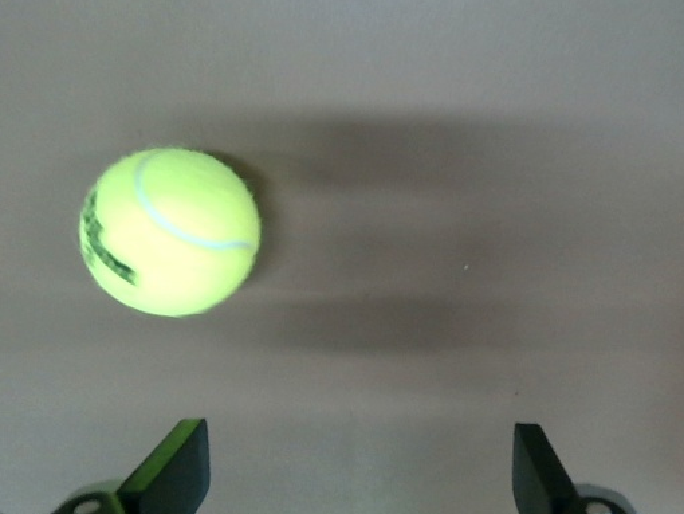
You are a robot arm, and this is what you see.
Question: Find the offset of the ball at pixel (169, 230) from the fingertip point, expressed in the gripper frame. Use a full sentence.
Answer: In gripper coordinates, the offset from the fingertips to the ball at pixel (169, 230) is 6.9 cm left, 6.3 cm up and 2.3 cm forward.

